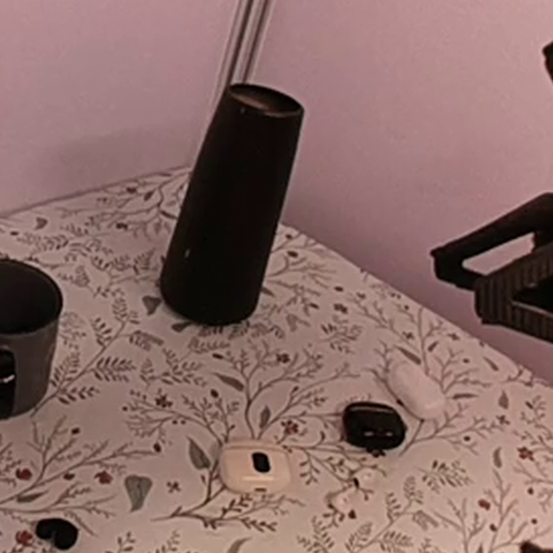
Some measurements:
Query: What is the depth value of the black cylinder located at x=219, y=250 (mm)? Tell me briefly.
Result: Looking through the camera, the black cylinder located at x=219, y=250 is about 605 mm away.
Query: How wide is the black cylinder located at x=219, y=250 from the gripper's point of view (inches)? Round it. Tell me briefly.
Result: Measured across, the black cylinder located at x=219, y=250 comes to 3 in.
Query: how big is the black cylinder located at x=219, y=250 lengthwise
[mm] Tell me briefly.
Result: A ruler laid along the black cylinder located at x=219, y=250 would read about 218 mm.
